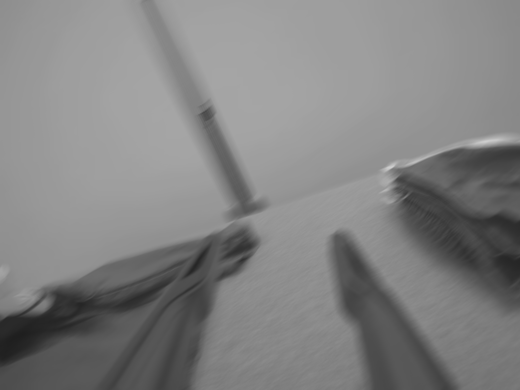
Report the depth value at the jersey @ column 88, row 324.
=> about 27.3 centimeters
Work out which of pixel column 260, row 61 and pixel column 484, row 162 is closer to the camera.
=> pixel column 484, row 162
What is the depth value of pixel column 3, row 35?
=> about 53.9 centimeters
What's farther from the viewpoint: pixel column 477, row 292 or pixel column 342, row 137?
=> pixel column 342, row 137
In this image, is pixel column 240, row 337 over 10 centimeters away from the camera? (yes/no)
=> yes
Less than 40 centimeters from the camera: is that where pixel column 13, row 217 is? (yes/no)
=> no
